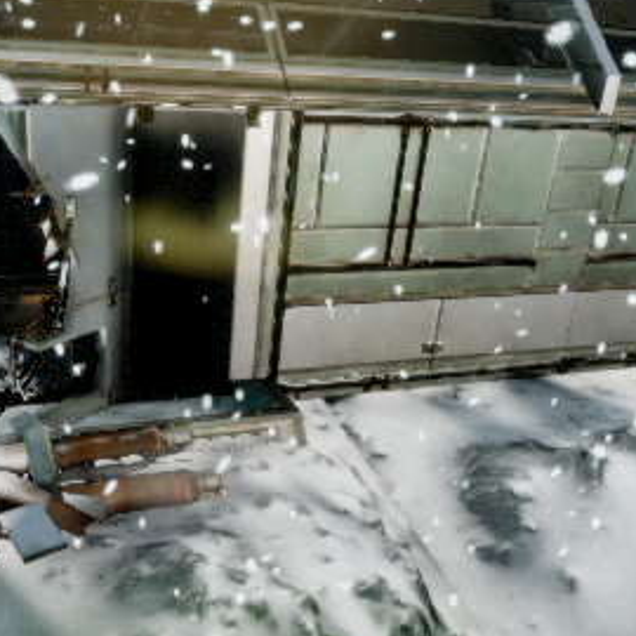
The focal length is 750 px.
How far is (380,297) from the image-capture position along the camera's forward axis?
7.94 m

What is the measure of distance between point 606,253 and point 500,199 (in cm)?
169

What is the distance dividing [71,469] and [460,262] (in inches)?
178

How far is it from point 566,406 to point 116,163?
17.9ft

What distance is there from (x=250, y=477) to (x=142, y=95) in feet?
11.2

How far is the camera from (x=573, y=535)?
21.1ft

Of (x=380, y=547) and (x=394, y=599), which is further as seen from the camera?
(x=380, y=547)

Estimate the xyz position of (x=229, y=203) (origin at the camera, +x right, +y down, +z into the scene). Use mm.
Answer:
(-856, -1060, 7015)

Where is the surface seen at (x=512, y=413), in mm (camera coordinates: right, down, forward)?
(1987, 1017, 8295)

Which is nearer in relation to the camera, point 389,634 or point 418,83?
point 389,634

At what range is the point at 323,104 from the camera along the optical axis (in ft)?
23.8

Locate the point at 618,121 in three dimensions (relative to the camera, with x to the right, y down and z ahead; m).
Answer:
(3.05, -2.03, 8.45)

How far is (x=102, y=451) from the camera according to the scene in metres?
6.16

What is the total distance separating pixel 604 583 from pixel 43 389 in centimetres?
505

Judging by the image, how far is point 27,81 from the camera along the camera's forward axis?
6.10m

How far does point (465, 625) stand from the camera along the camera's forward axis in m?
5.78

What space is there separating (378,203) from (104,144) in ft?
9.11

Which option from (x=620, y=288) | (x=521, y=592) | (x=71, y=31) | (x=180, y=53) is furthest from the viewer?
(x=71, y=31)

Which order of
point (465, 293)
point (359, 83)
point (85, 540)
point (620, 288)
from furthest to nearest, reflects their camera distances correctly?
point (620, 288) → point (465, 293) → point (359, 83) → point (85, 540)

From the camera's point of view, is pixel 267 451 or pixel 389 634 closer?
pixel 389 634

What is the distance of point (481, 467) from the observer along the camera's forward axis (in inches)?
280

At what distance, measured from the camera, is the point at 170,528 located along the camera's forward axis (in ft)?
17.7

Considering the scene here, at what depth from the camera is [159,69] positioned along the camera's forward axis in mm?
6685
